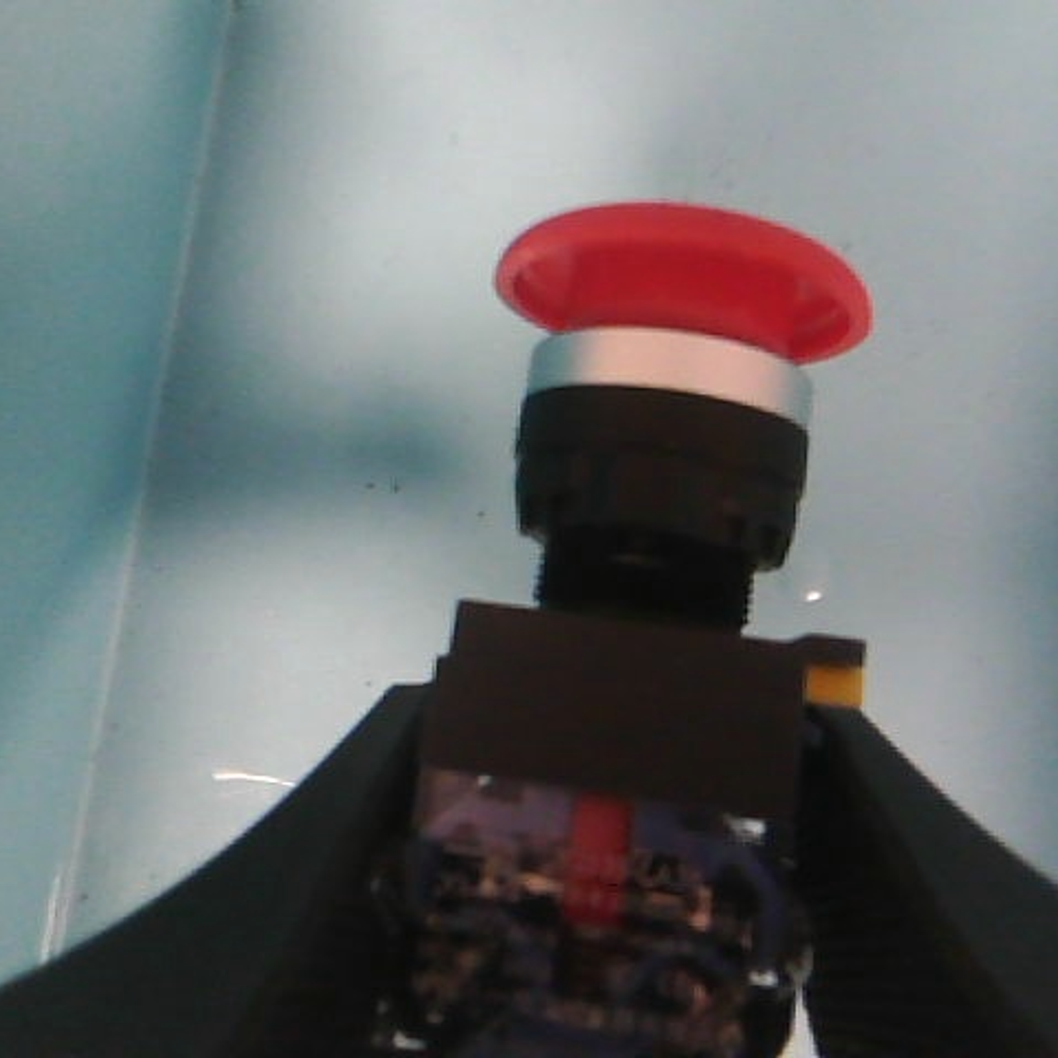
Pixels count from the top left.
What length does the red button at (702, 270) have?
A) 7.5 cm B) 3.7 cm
B)
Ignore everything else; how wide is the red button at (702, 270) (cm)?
1.1 cm
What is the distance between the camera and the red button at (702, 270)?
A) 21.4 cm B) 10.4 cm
B)
